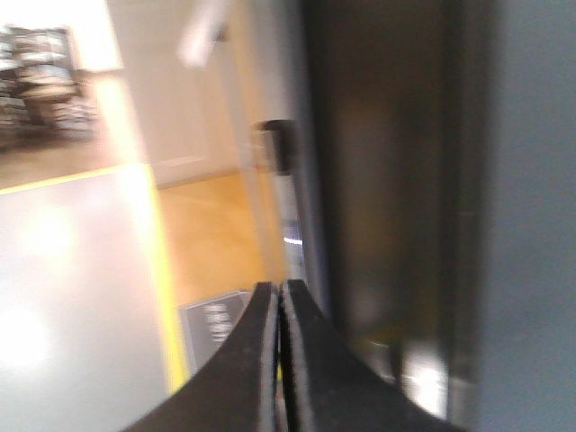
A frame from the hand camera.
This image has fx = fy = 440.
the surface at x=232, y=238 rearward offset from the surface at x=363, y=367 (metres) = 2.1
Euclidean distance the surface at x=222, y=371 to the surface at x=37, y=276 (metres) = 2.3
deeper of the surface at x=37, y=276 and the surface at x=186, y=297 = surface at x=37, y=276
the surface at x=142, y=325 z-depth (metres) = 1.7
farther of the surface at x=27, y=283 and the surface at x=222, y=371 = surface at x=27, y=283
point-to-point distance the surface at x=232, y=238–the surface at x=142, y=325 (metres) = 0.6
